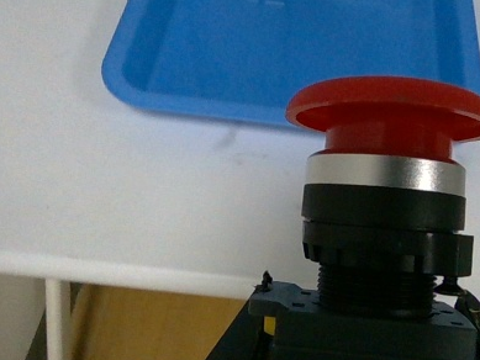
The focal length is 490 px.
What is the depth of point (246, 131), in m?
0.349
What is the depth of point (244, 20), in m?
0.401
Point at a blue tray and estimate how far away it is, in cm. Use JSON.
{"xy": [210, 43], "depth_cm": 38.6}
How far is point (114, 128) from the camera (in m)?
0.340
